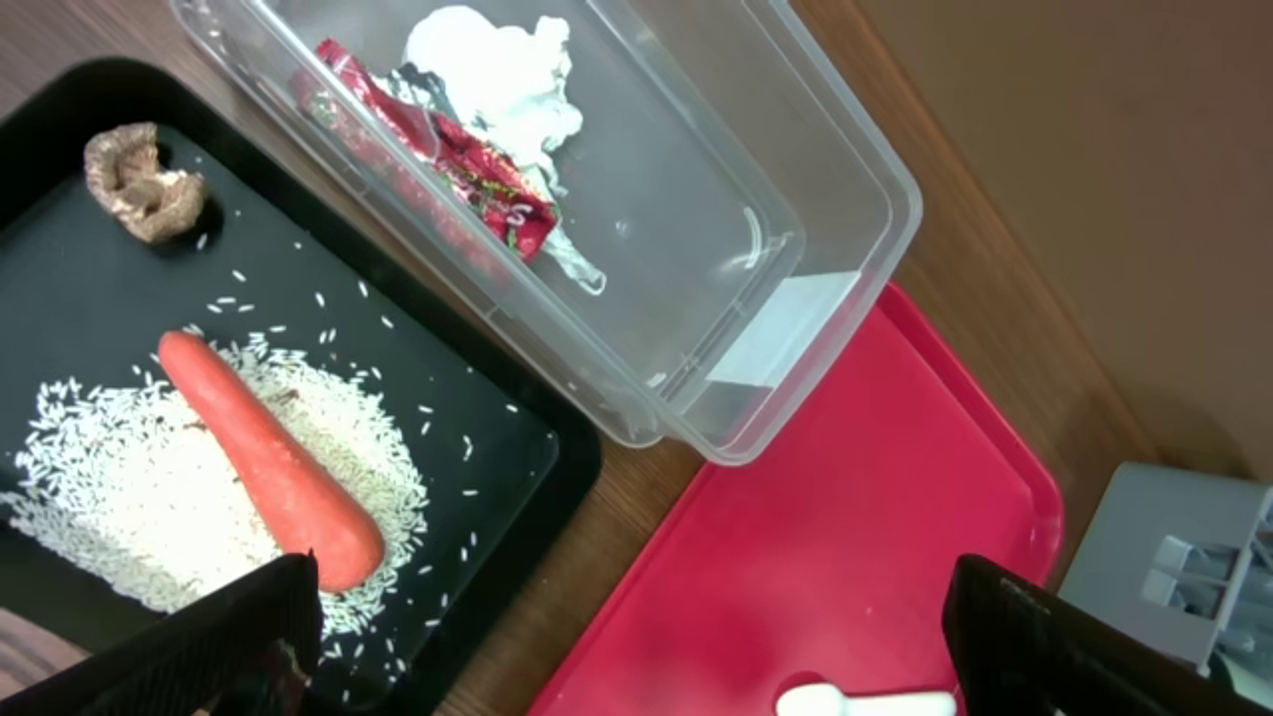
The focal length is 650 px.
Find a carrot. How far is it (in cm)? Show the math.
Position in the image: (269, 468)
Endpoints: (159, 355), (367, 575)
Size in the image = √((367 − 159)² + (575 − 355)²) = 303 px
True size ≈ 12.6 cm
Distance from the camera = focal length × true size ÷ size in the image = 650 × 12.6 ÷ 303 = 27.0 cm
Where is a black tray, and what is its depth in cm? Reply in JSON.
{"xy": [478, 430], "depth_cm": 33.3}
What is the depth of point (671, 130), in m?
0.386
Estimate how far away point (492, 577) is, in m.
0.332
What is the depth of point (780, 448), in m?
0.412
